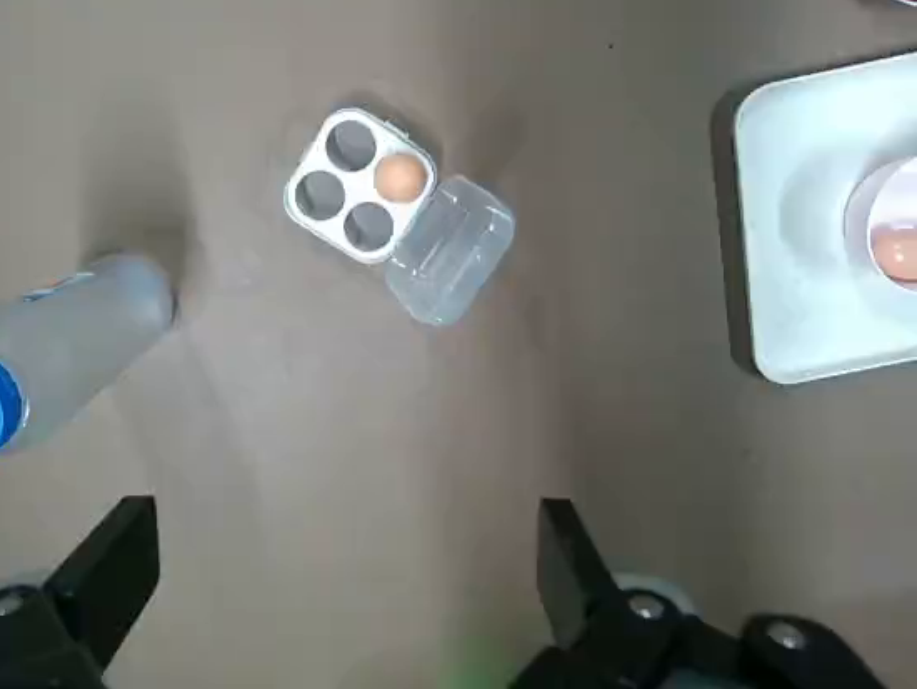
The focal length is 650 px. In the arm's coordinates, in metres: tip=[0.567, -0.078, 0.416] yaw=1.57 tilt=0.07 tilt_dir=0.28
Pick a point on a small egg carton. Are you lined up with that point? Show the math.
Small egg carton: at (360, 187)
Where the gripper would land: (375, 261)
Offset right in the picture: about -0.010 m
Offset up in the picture: about 0.065 m
Picture right, in the arm's axes = (cos(yaw), sin(yaw)) = (cos(1.57), sin(1.57)) = (0.001, 1.000)
Picture up, in the arm's axes = (-sin(yaw), cos(yaw)) = (-1.000, 0.001)
Move = offset right * picture right + offset up * picture up = -0.010 * (0.001, 1.000) + 0.065 * (-1.000, 0.001) = (-0.065, -0.010) m
New position = tip + move = (0.567, -0.078) + (-0.065, -0.010) = (0.502, -0.088) m
Distance to move = sqrt((-0.065)^2 + (-0.010)^2) = 0.066 m
Lined up (within 0.02 m)? 0.066 >= 0.02, so no
